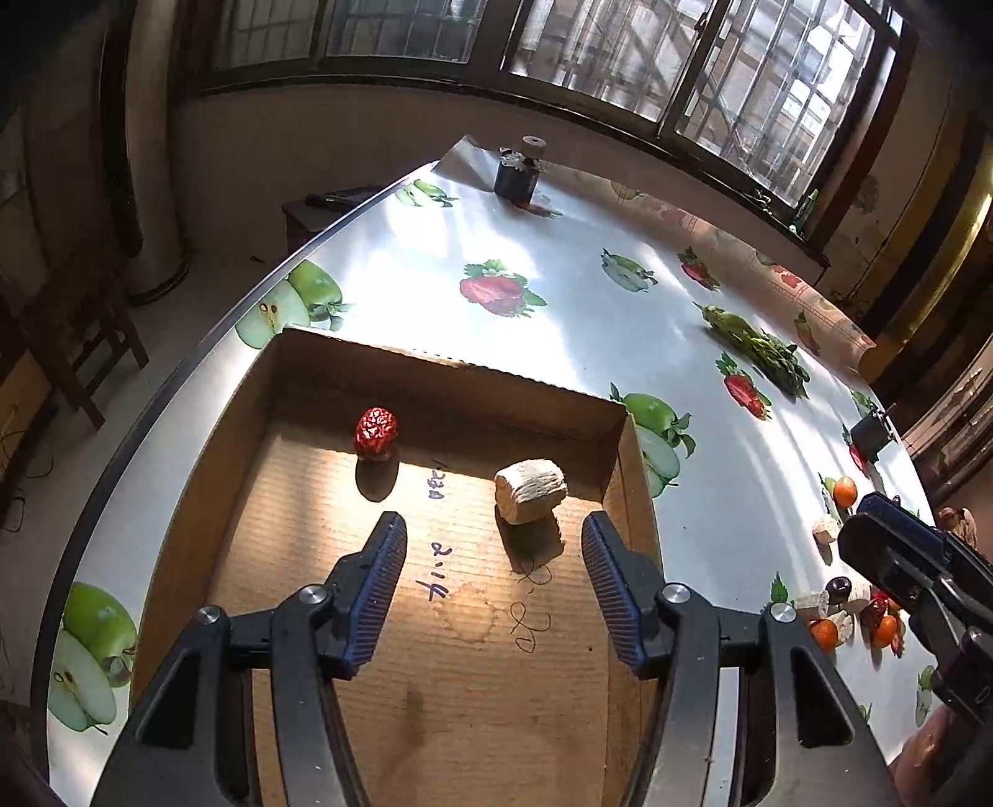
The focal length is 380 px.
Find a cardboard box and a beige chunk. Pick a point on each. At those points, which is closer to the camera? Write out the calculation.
Cardboard box: pixel (494, 690), depth ≈ 13.3 cm
Beige chunk: pixel (532, 486), depth ≈ 17.2 cm
Compare the depths: 13.3 < 17.2
Closer to the camera: cardboard box
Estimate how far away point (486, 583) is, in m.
0.164
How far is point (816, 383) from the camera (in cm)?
41.8
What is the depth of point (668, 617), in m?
0.068
